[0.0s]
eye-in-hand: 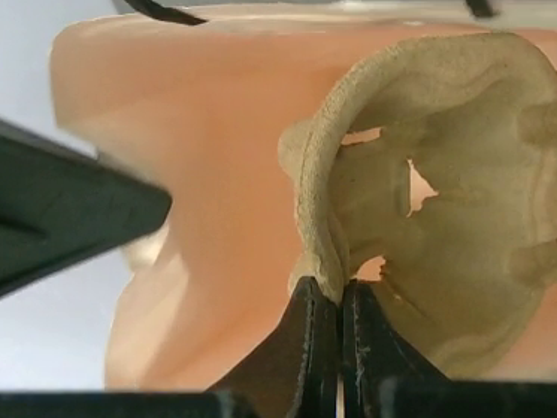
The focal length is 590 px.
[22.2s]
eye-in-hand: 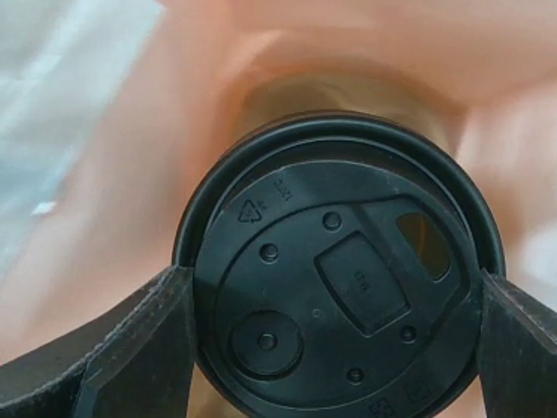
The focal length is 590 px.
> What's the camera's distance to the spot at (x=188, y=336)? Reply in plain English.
Roughly 5.5 in.
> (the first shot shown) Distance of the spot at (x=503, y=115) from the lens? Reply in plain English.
Around 6.9 in.
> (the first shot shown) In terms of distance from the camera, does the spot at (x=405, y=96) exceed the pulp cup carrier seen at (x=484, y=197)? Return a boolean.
false
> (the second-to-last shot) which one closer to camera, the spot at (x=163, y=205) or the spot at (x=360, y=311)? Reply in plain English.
the spot at (x=360, y=311)
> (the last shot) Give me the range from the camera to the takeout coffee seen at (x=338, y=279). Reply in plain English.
It's 5.4 in away.
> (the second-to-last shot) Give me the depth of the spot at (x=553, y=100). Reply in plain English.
I'd say 6.8 in.
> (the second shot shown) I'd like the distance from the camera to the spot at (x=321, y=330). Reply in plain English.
It's roughly 5.5 in from the lens.
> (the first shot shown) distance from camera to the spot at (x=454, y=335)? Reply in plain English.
Maybe 7.0 in.
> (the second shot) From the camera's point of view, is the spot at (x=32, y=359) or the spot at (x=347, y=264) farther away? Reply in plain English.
It's the spot at (x=347, y=264).
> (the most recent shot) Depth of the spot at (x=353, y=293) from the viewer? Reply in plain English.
Around 5.4 in.
